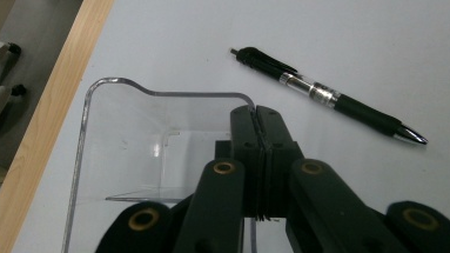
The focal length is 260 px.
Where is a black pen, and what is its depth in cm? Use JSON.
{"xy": [249, 57], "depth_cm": 20.2}
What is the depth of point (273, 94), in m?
0.195
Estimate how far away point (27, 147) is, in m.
0.320
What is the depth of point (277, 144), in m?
0.084
